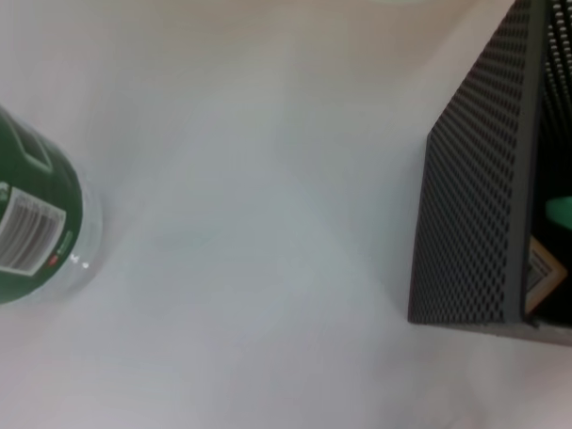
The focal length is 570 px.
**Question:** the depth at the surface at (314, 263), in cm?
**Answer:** 20.4 cm

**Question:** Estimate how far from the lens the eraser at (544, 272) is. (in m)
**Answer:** 0.187 m

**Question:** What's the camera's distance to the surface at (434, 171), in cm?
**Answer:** 18.9 cm

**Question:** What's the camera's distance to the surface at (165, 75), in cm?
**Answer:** 22.0 cm

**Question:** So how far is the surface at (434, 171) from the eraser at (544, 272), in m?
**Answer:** 0.048 m

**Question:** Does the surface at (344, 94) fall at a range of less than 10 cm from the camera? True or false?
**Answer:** false

